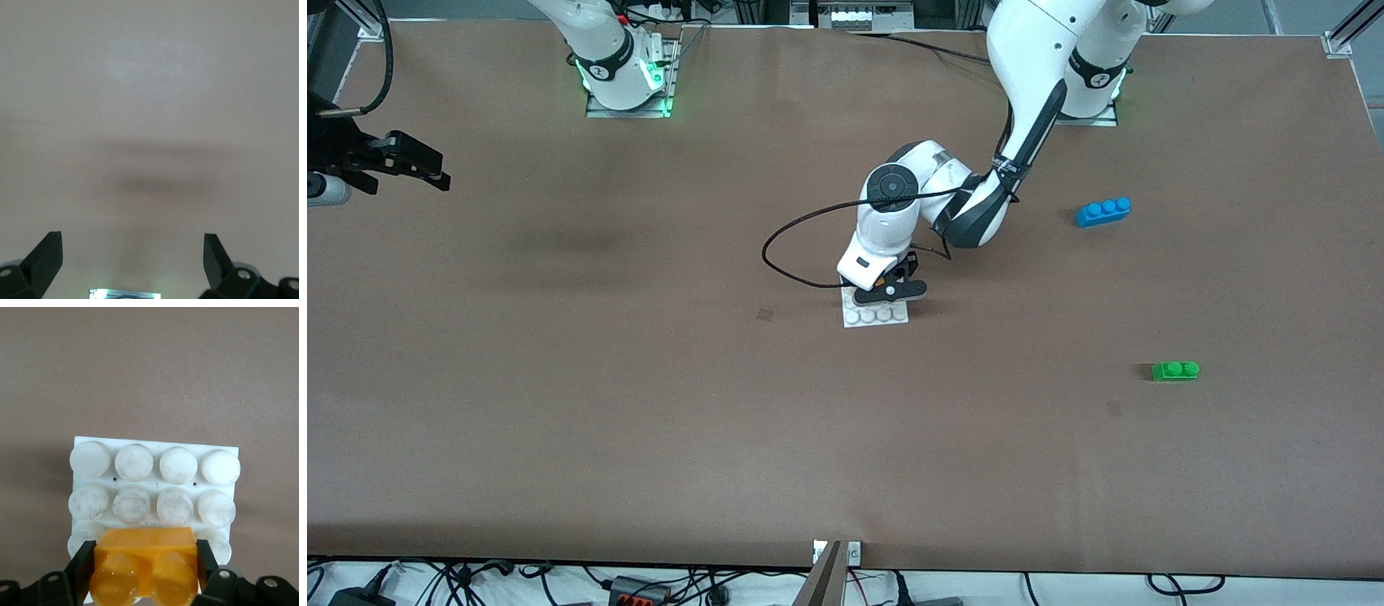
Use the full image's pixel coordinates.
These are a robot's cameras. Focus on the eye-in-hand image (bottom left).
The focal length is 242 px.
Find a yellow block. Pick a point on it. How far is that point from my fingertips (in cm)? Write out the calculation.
Where the fingertips would meet: pixel (146, 550), depth ≈ 16.4 cm
Yellow block: pixel (146, 565), depth ≈ 13.6 cm
Forward = object depth - fingertip depth = 13.6 - 16.4 = -2.8 cm
Right of the fingertips ≈ 0.1 cm
Down from the fingertips ≈ -0.2 cm
Total distance = √(forward² + right² + down²) = √((-2.8)² + 0.1² + (-0.2)²) = 2.8 cm
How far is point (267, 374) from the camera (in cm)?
18.8
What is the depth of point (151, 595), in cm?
12.6
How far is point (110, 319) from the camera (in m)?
0.180
